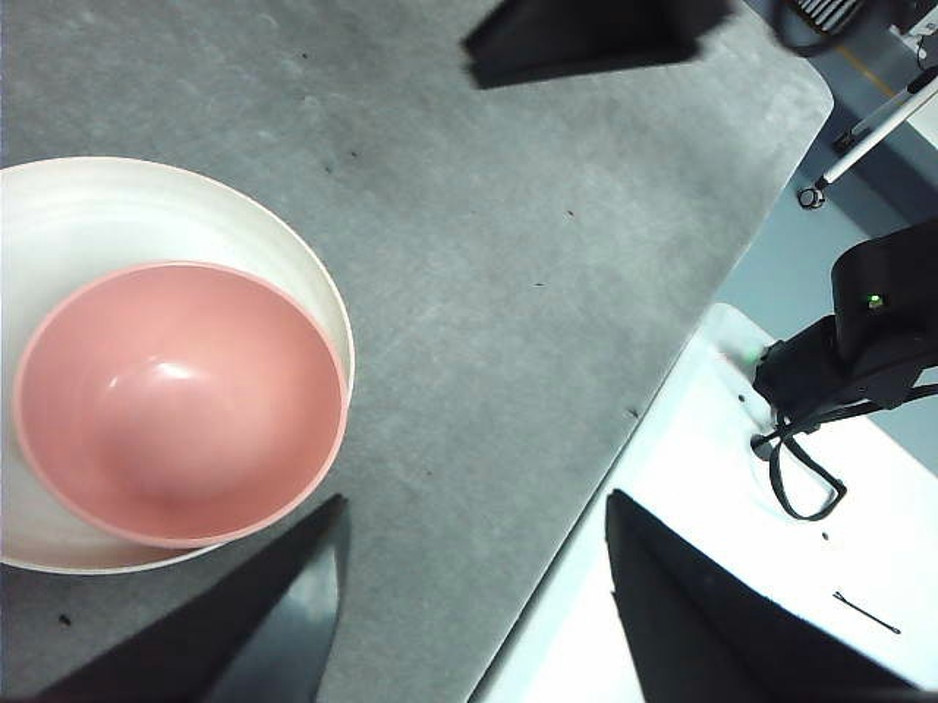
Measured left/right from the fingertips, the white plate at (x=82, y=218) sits 17.1 cm to the left.
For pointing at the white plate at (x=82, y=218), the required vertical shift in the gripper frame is up.
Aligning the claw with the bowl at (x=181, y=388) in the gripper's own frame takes 13.8 cm to the left and 5.2 cm down.
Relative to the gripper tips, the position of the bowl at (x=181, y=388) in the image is higher.
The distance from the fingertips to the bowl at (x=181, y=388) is 22.9 cm.
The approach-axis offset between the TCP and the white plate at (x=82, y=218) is 18.3 cm.
